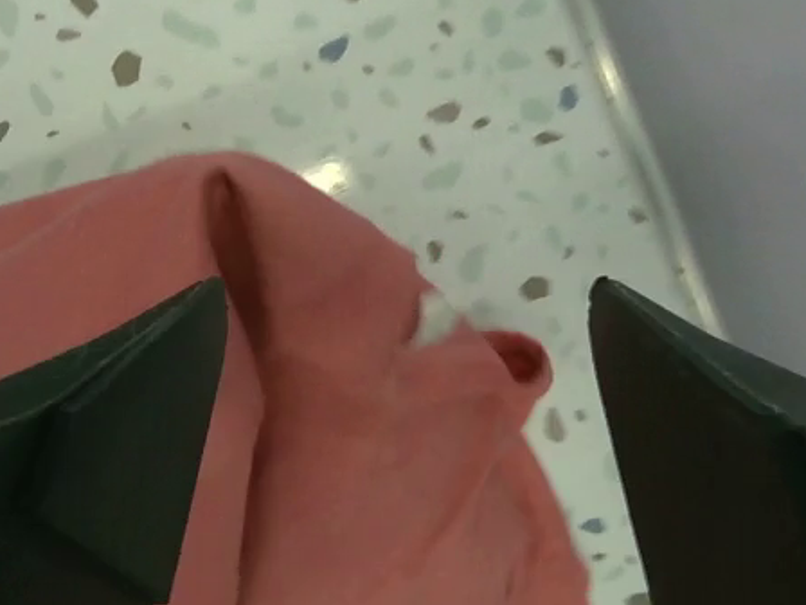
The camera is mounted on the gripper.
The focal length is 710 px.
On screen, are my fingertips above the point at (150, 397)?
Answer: yes
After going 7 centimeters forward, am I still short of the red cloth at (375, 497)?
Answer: no
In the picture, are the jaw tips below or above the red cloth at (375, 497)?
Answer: above
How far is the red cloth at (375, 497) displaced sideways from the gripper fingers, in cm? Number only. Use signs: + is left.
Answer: 1.7
